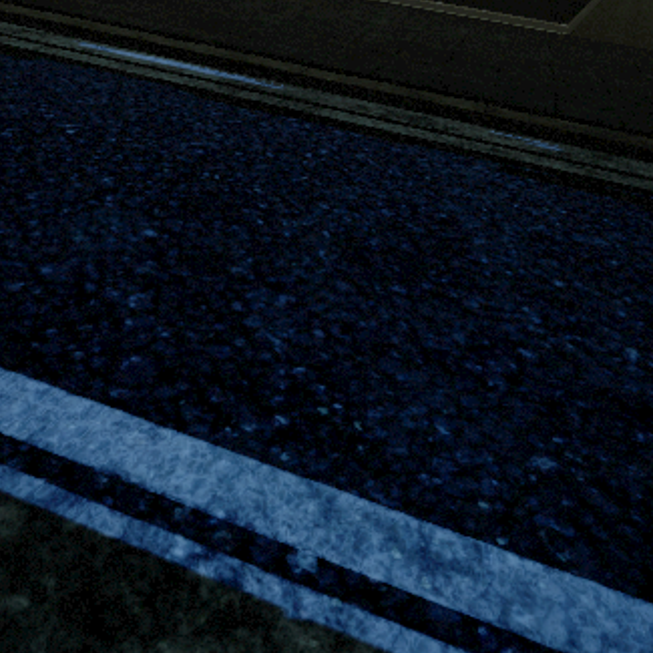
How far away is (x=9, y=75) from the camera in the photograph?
11.2ft

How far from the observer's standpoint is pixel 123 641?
3.07 feet

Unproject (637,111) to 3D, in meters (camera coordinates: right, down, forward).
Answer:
(2.15, -1.50, 5.04)

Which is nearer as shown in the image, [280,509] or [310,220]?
[280,509]

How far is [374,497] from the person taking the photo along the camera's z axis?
52.1 inches

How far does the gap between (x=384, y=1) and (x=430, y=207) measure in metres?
6.99

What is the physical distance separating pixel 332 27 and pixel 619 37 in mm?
4019

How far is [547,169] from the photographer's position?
3.59m

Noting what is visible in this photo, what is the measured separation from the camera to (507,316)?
211 cm

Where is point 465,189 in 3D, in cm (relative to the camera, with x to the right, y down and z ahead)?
(60, -61, 308)

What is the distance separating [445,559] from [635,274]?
5.75 ft

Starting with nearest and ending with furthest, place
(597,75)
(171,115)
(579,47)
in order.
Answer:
(171,115) → (597,75) → (579,47)

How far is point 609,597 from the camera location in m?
1.24

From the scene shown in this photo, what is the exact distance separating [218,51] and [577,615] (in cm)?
450

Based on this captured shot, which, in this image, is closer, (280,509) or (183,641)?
(183,641)

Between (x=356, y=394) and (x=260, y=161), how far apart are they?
1.65 metres

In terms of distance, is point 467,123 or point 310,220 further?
point 467,123

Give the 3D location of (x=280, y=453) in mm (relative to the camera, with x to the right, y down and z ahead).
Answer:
(-105, 275, 1371)

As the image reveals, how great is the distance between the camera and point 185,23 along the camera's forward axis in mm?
5320

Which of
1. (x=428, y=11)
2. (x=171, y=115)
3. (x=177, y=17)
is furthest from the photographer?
(x=428, y=11)

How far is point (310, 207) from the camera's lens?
257 centimetres

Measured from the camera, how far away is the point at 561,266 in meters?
2.53

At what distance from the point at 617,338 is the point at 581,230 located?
2.96ft
